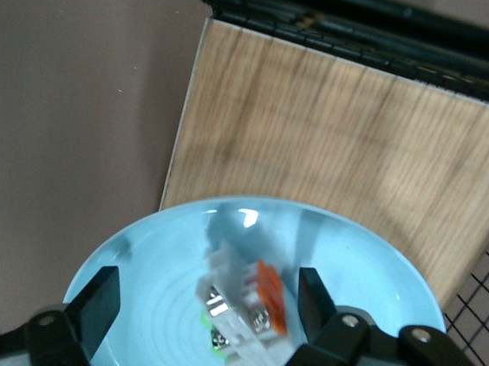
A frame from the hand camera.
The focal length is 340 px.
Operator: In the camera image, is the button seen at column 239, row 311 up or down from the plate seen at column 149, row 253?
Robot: down
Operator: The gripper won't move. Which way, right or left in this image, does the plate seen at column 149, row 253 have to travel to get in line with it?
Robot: right
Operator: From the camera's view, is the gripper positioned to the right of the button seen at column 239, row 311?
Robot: no
